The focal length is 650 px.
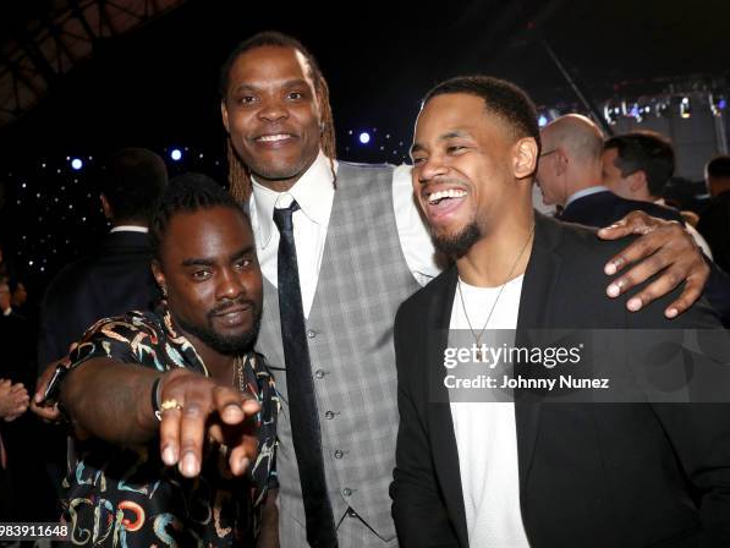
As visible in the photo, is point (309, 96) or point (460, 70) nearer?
point (309, 96)

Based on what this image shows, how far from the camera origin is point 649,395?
1.36 metres

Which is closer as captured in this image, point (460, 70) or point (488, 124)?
point (488, 124)

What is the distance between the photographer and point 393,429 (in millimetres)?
1888

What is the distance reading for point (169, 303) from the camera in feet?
6.16

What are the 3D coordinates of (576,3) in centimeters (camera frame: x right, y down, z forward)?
(284, -364, 879)

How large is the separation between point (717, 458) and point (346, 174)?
1274 mm

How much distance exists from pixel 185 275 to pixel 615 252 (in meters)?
1.12

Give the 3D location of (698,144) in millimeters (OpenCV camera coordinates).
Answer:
(8520, -3293, 16712)

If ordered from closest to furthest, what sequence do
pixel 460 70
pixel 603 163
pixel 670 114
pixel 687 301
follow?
pixel 687 301
pixel 603 163
pixel 460 70
pixel 670 114

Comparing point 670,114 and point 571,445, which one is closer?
point 571,445

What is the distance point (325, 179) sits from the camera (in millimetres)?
2021

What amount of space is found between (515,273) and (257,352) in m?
0.85

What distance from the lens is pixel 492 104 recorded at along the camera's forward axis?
5.54 ft

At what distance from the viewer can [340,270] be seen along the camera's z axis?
1921 mm

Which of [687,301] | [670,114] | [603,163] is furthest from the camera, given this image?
[670,114]

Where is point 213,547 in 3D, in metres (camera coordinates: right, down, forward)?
(-0.40, 0.72, 1.71)

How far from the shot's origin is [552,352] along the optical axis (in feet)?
4.86

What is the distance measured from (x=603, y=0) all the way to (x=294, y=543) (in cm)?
924

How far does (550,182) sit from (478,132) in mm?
1995

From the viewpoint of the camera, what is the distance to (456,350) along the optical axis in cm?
166

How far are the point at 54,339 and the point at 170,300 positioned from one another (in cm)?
124

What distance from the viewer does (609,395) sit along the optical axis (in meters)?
1.39
